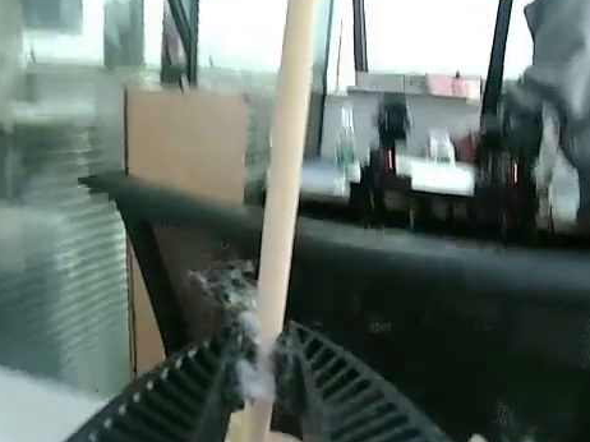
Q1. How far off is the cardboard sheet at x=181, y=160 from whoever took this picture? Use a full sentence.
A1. The cardboard sheet at x=181, y=160 lies at roughly 126 cm from the camera.

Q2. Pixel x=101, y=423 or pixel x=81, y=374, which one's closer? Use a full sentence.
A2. Of pixel x=81, y=374 and pixel x=101, y=423, nearest the camera position is pixel x=101, y=423.

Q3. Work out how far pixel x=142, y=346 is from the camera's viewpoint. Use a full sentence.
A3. The estimated depth of pixel x=142, y=346 from the camera is 117 cm.

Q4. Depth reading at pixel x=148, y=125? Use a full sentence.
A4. The range from the camera to pixel x=148, y=125 is 118 cm.

